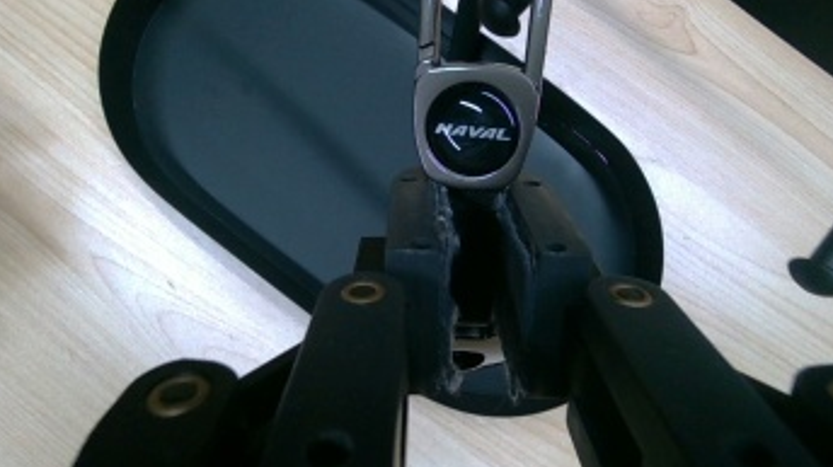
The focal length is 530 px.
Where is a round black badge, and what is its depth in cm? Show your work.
Pixel: (470, 127)
Edges: (472, 83), (472, 175)
Size in pixels = 175 − 83 = 92 px
True size ≈ 1.4 cm
Distance from the camera = focal length × true size / size in pixels = 530 × 1.4 / 92 = 8.1 cm
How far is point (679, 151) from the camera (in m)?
0.283
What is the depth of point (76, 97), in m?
0.276
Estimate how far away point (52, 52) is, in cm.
27.8
